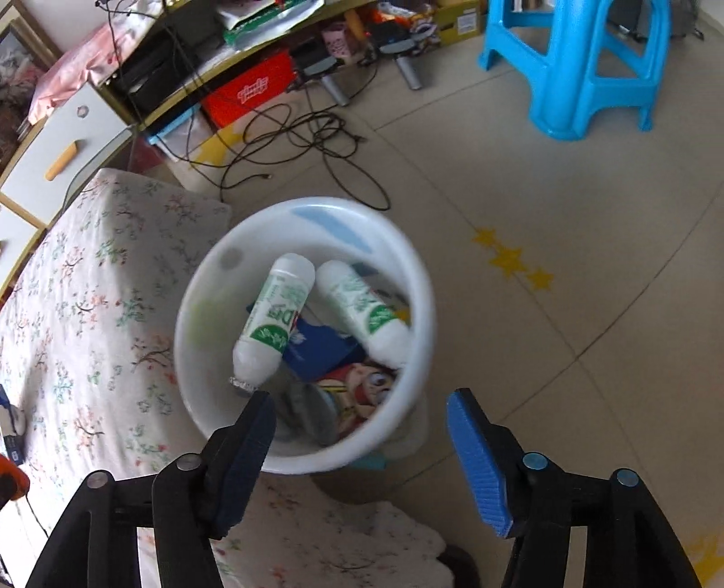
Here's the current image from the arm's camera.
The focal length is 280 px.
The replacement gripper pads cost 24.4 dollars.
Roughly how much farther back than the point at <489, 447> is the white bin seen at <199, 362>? In this image, the white bin seen at <199, 362> is behind the point at <489, 447> by roughly 12.2 centimeters.
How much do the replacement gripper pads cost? The replacement gripper pads cost 24.4 dollars.
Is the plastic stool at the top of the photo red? No, the plastic stool is blue.
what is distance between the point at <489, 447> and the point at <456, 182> The actual distance between the point at <489, 447> and the point at <456, 182> is close to 45.7 centimeters.
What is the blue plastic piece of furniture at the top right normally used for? Sitting on
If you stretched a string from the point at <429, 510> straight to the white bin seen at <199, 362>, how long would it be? Taking depth into account, the point at <429, 510> and the white bin seen at <199, 362> are 32.9 centimeters apart.
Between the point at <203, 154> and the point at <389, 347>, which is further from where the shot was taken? From the camera's viewpoint, the farther of the point at <389, 347> and the point at <203, 154> is the point at <203, 154>.
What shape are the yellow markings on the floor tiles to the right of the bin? Stars
